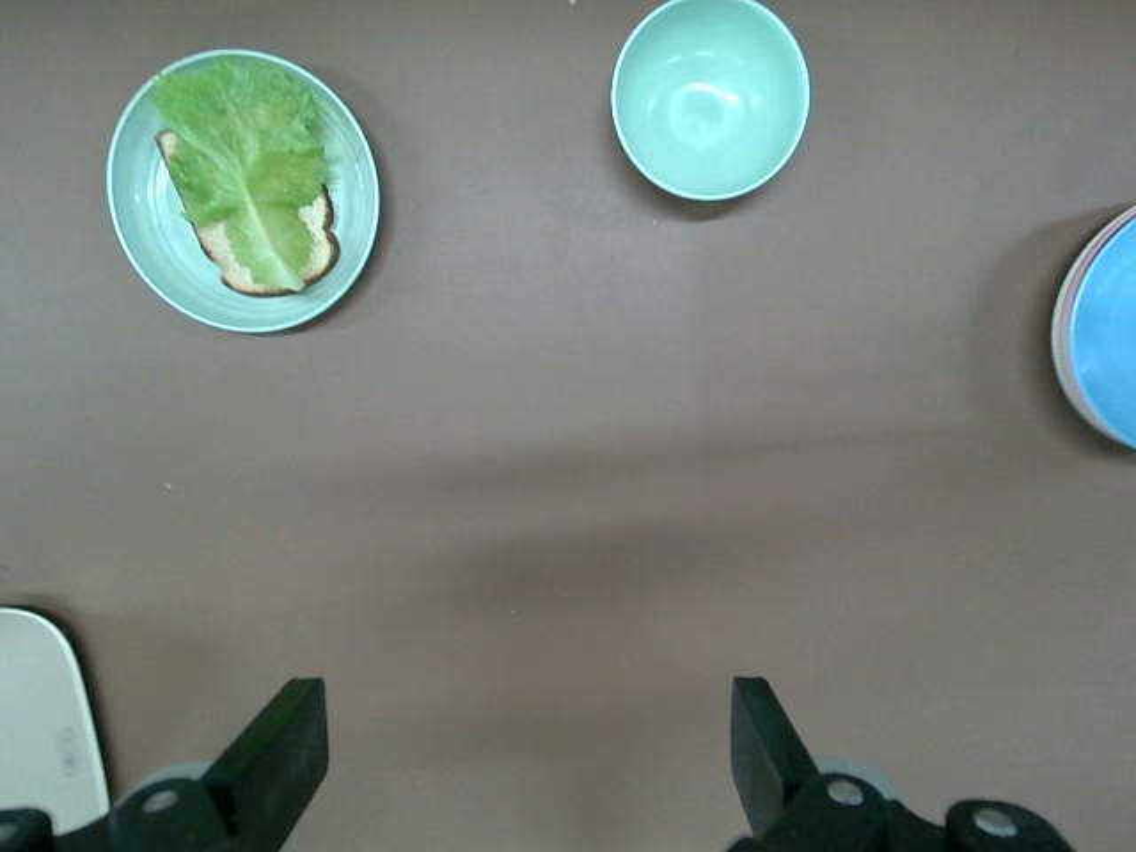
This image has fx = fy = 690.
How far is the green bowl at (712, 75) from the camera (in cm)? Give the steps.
True span: about 13.5 cm
Opposite edges: (611, 100), (808, 100)
Apparent span = 808 - 611 = 197 px
Depth = focal length * true span / apparent span = 690 * 13.5 / 197 = 47.3 cm
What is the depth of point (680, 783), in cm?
59.9
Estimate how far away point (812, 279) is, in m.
0.53
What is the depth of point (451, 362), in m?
0.54
